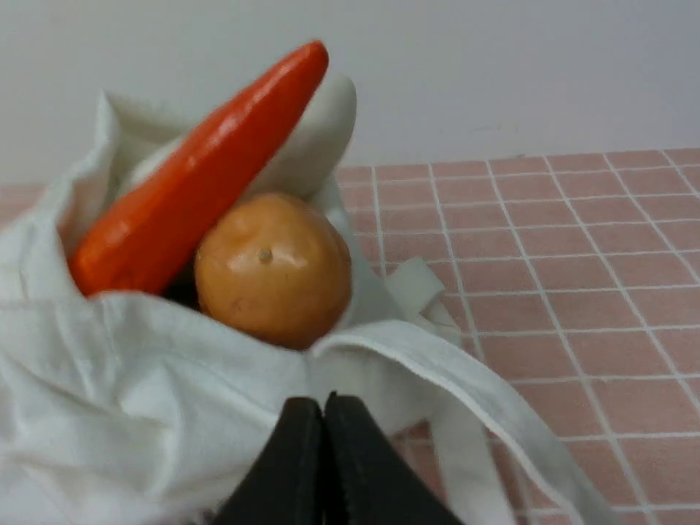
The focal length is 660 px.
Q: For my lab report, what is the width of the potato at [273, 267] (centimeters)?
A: 6.3 centimeters
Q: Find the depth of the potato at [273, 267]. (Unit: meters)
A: 0.246 meters
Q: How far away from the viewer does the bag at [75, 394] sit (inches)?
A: 9.5 inches
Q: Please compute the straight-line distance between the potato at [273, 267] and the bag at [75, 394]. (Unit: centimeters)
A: 8.5 centimeters
